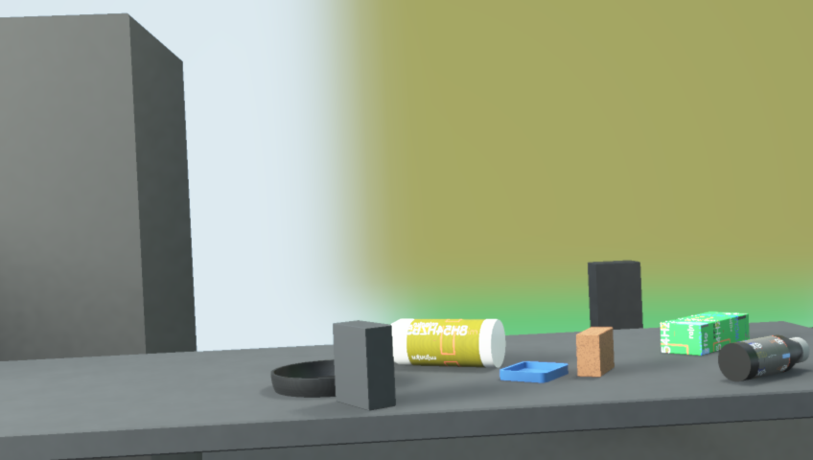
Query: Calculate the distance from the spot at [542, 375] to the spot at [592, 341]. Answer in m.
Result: 0.077
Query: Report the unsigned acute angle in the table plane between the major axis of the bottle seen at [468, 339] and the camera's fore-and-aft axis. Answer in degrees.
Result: 66
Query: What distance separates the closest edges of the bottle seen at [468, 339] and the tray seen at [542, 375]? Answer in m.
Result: 0.036
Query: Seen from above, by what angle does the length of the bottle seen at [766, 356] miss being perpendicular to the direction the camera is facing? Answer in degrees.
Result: 33
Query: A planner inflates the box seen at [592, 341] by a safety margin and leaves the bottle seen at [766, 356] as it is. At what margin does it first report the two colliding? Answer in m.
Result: 0.133
